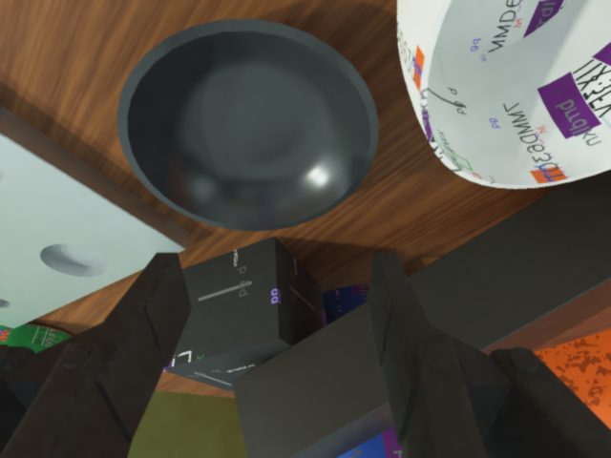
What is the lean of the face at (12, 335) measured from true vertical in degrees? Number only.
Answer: 0
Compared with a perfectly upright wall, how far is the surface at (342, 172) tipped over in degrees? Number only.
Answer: 34
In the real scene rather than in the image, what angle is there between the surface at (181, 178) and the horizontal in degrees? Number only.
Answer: 51
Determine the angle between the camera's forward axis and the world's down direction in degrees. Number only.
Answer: 52
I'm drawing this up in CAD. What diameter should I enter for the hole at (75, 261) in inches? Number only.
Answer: 1.3
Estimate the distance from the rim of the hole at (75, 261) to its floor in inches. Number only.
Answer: 0.3
